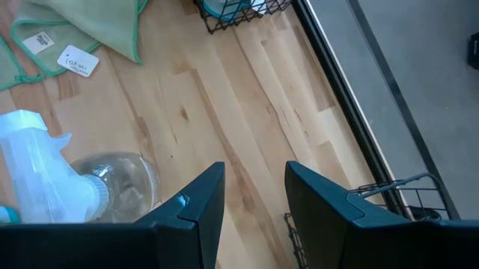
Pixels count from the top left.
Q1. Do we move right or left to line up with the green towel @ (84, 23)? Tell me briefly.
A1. Left, that's it.

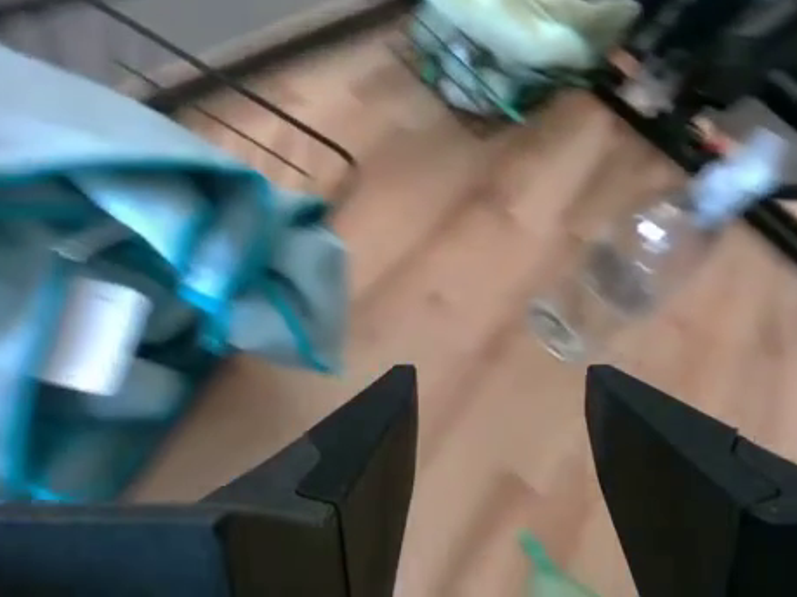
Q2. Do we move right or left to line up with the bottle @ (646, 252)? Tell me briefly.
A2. Right, that's it.

